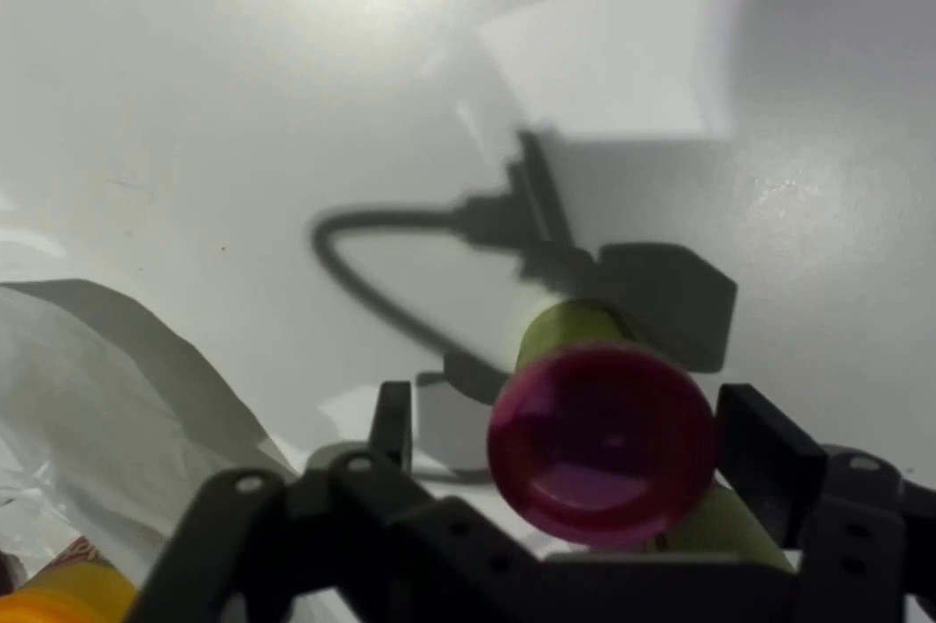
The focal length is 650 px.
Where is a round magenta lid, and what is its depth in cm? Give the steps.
Position in the image: (601, 423)
Endpoints: (488, 445), (713, 445)
Apparent span = 713 - 488 = 225 px
Physical span ≈ 5.1 cm
Depth = focal length · physical span / apparent span = 650 · 5.1 / 225 = 14.7 cm
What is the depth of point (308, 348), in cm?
21.0
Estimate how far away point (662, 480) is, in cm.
15.1
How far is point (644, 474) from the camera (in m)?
0.152
